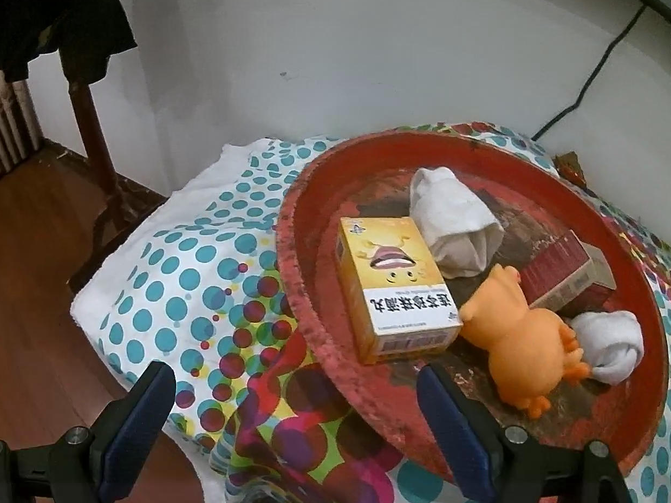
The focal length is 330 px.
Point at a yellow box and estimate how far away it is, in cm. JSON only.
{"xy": [401, 306], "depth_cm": 16.2}
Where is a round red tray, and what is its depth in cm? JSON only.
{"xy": [362, 179], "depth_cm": 28.8}
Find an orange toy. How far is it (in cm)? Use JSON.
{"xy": [533, 350], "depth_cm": 13.0}
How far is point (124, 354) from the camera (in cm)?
32.3
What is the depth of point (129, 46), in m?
0.571
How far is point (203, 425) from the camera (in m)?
0.284
